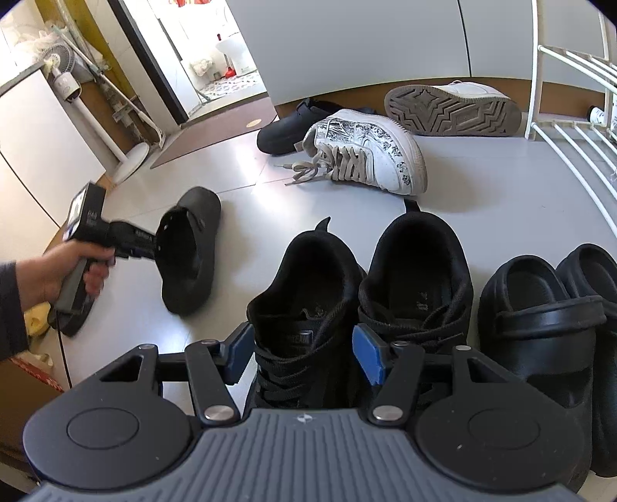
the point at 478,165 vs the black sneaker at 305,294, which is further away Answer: the point at 478,165
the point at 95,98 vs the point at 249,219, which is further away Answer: the point at 95,98
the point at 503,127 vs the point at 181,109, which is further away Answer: the point at 181,109
